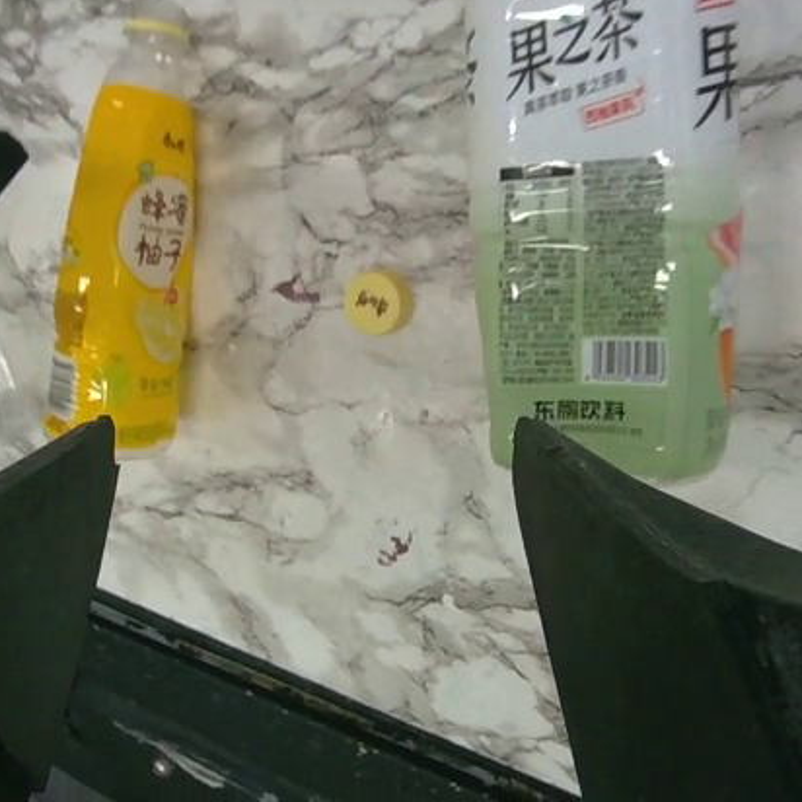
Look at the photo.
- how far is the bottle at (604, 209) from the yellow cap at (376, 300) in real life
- Around 5.3 inches, point to point.
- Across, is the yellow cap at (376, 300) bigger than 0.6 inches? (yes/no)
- yes
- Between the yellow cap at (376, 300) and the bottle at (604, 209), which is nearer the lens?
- That would be the bottle.
